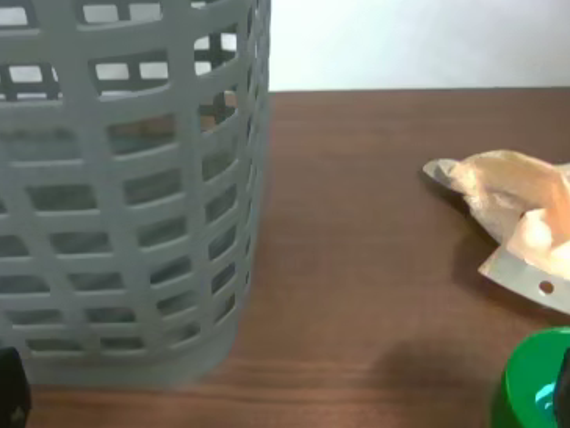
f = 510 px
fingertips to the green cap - 4.5 inches
